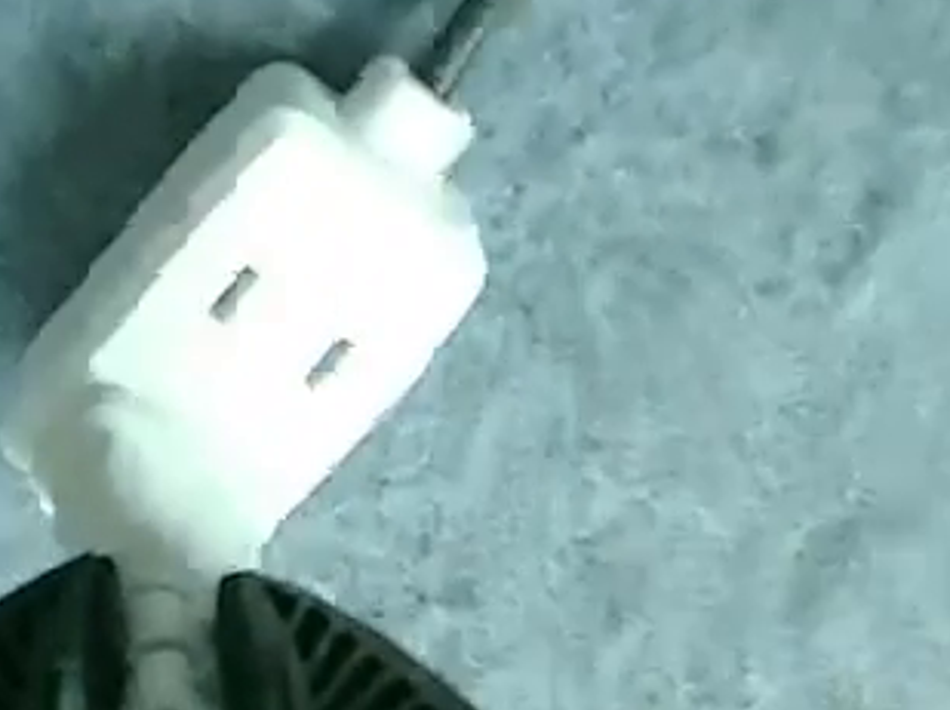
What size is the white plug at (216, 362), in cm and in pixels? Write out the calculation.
Actual size ≈ 5.3 cm
Edges: (62, 539), (444, 101)
Apparent size = sqrt((444 - 62)^2 + (539 - 101)^2) = 581 px
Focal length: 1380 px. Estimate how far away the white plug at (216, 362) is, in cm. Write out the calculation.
Depth = focal length * actual size / apparent size = 1380 * 5.3 / 581 = 12.6 cm
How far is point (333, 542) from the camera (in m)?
0.160
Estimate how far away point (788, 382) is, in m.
0.148
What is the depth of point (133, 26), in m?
0.136
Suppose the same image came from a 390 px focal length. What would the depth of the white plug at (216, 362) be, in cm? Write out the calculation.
Depth = focal length * actual size / apparent size = 390 * 5.3 / 581 = 3.6 cm
